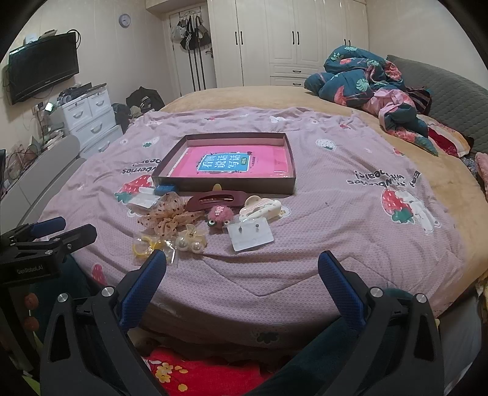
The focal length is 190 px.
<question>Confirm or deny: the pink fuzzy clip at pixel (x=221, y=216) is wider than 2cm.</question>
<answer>Yes.</answer>
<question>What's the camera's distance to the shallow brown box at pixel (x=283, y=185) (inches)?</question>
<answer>13.7in.</answer>
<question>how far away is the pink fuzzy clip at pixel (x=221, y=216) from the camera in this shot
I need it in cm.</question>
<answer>28.9cm.</answer>
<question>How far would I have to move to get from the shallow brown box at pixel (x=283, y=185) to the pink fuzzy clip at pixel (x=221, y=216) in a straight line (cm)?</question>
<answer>13.7cm.</answer>
